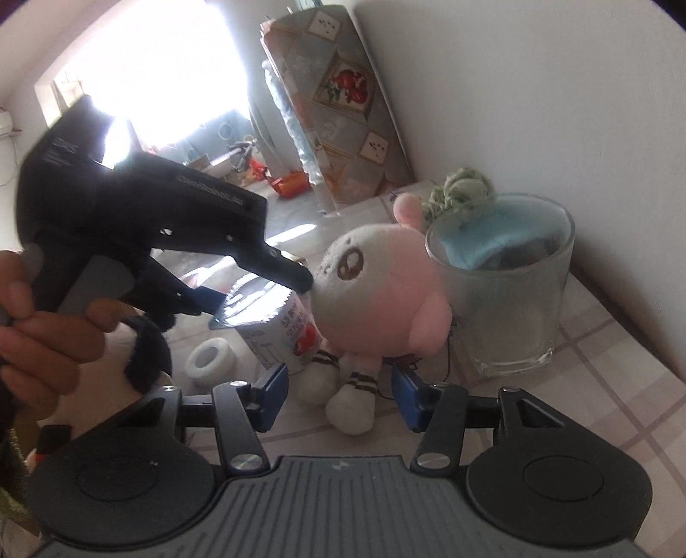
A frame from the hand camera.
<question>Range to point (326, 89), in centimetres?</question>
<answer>roughly 52.6cm</answer>
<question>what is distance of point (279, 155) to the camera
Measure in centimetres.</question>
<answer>roughly 229.5cm</answer>
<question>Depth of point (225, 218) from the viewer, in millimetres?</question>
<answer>roughly 142mm</answer>
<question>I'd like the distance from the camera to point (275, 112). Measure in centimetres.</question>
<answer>roughly 210.8cm</answer>
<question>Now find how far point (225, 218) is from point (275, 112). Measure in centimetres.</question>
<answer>roughly 241.2cm</answer>
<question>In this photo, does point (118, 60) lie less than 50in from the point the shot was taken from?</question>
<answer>no</answer>
